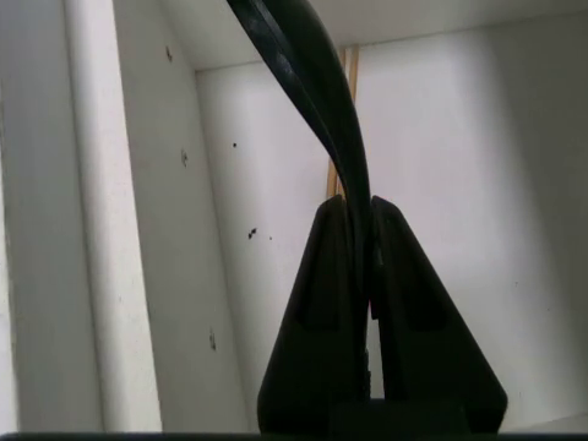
> Is it the point at x=126, y=54 or the point at x=390, y=99 that's farther from the camera?
The point at x=390, y=99
> How far off is the point at x=287, y=168 from whoever took this picture?
Approximately 285 millimetres
> What's the z-distance of the point at x=517, y=283 from the camera?
Approximately 259 millimetres
> Looking at this photo, what's the depth of the point at x=435, y=132?
Approximately 282 millimetres
